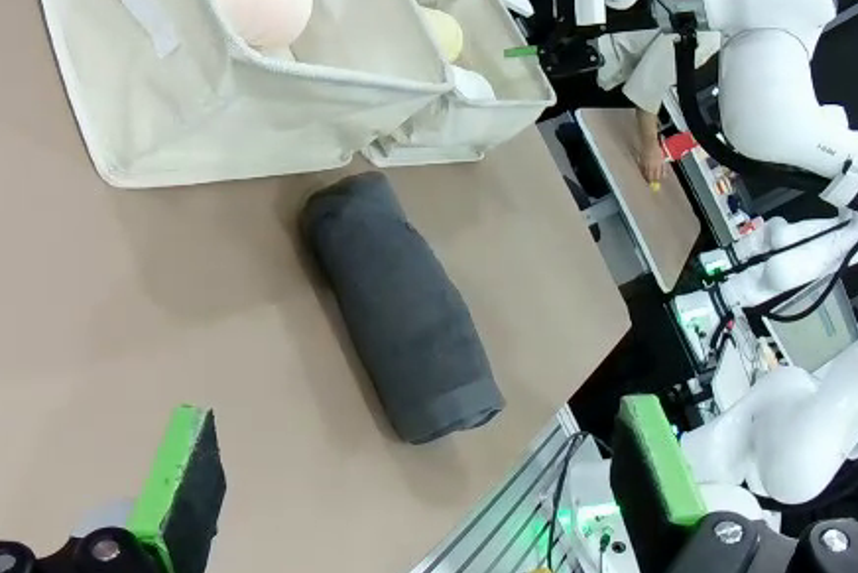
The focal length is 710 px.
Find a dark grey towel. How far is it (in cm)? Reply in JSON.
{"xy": [402, 308], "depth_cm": 50.8}
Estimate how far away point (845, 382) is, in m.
0.780
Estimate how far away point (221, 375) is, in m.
0.425
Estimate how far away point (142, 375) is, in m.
0.377
